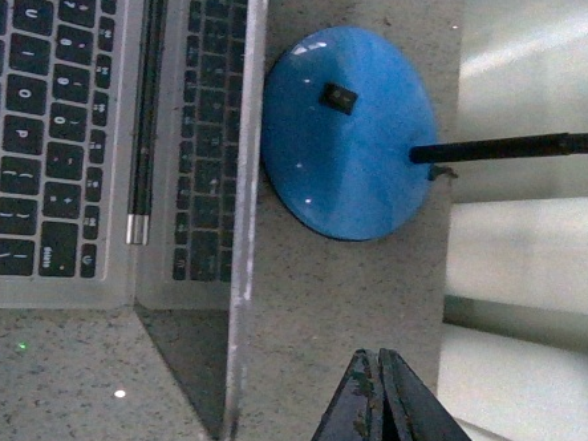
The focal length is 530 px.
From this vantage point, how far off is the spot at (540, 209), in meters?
about 0.348 meters

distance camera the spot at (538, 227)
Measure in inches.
about 13.4 inches

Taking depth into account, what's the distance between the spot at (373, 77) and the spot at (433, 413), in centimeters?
about 29.2 centimeters

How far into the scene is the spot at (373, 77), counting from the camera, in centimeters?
about 34.1 centimeters

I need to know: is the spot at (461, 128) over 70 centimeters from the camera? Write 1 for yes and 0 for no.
0

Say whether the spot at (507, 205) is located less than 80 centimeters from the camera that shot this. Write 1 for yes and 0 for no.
1

